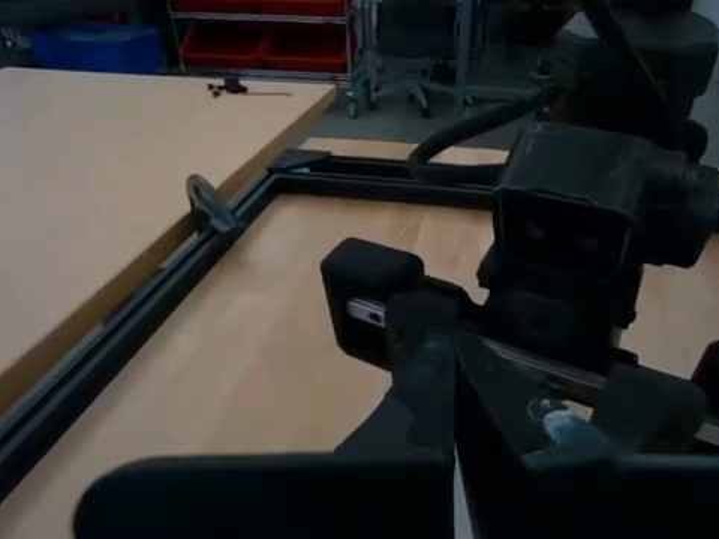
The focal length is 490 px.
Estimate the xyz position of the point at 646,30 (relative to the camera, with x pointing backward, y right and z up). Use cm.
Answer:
(-17.5, 11.0, 9.2)

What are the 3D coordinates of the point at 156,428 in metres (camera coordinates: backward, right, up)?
(-0.297, -0.119, -0.094)

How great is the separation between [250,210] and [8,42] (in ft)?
10.79

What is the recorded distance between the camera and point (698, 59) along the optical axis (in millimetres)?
171

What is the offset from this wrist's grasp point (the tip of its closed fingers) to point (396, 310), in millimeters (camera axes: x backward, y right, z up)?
(-73, -7, 5)

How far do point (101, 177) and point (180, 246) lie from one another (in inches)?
7.15

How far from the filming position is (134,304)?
14.61 inches

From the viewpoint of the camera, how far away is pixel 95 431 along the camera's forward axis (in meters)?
0.30

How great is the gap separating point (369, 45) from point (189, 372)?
3373mm

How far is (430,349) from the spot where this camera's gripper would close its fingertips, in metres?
0.01

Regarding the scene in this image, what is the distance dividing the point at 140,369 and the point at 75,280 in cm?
13.9

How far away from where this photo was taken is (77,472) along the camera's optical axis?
27.6 centimetres

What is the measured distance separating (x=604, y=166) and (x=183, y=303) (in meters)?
0.34

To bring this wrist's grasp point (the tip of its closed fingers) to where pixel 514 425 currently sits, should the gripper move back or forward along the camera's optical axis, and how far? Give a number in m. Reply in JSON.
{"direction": "back", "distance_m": 0.043}

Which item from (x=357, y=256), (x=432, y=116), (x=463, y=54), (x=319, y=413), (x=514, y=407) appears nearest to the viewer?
(x=514, y=407)

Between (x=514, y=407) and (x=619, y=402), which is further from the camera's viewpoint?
(x=619, y=402)

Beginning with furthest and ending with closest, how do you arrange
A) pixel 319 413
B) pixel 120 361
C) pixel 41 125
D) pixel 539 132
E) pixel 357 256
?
pixel 41 125 > pixel 120 361 > pixel 319 413 > pixel 357 256 > pixel 539 132

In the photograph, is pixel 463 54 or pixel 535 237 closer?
pixel 535 237

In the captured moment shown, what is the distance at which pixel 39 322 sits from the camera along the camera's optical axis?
0.38 metres

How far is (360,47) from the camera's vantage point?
327.9 centimetres

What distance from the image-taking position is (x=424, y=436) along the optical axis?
2.44 inches

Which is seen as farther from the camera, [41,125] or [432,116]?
[432,116]

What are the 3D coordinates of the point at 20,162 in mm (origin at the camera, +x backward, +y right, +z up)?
(-651, -422, 134)

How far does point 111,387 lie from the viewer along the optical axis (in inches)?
12.91

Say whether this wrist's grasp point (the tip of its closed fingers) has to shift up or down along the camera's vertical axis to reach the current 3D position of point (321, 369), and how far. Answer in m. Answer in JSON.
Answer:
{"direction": "down", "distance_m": 0.047}

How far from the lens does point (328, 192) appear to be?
0.54 meters

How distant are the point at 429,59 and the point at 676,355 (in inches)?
135.42
